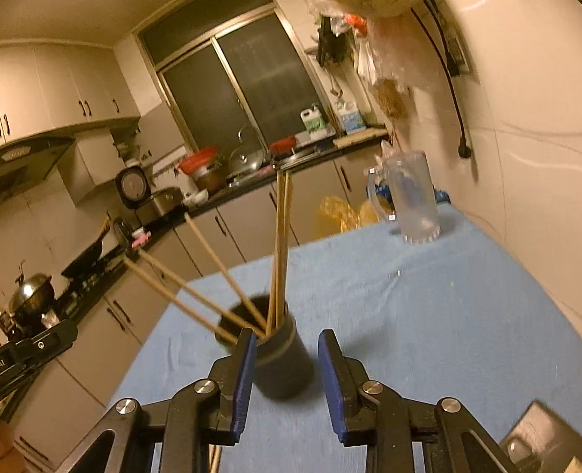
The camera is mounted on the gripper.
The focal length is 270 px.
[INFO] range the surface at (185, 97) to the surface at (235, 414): 2.316 meters.
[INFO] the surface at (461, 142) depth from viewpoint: 0.517 meters.
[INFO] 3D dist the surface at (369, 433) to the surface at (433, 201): 0.439 meters.
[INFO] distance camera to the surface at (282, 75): 1.763 meters.
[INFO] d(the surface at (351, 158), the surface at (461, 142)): 0.868 meters.
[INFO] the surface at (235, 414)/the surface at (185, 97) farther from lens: The surface at (185, 97).
